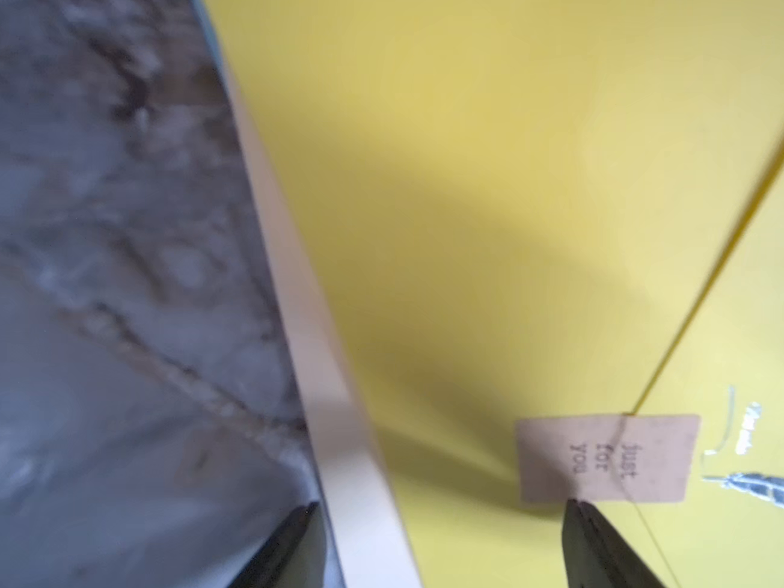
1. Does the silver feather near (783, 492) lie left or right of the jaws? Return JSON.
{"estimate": "right"}
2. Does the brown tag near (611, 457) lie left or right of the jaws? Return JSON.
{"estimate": "right"}
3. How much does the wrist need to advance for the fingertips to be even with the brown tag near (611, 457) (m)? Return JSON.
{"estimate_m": 0.012}
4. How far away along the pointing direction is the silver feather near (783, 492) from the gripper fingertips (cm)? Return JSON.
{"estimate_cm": 0.9}
